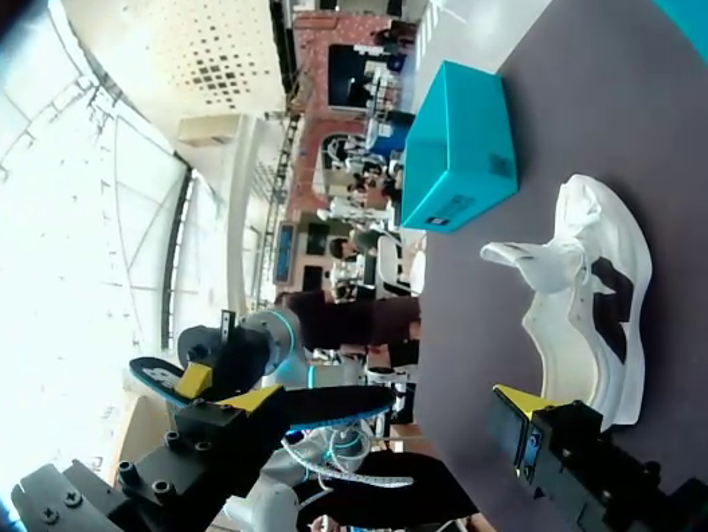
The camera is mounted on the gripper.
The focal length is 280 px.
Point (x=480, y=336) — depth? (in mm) It's about 537 mm away.
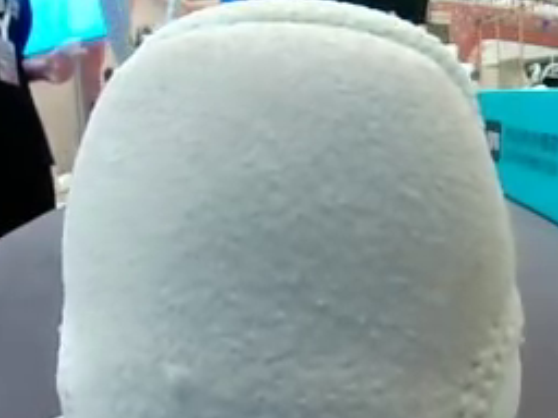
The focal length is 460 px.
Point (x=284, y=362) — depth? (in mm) It's about 42 mm away.
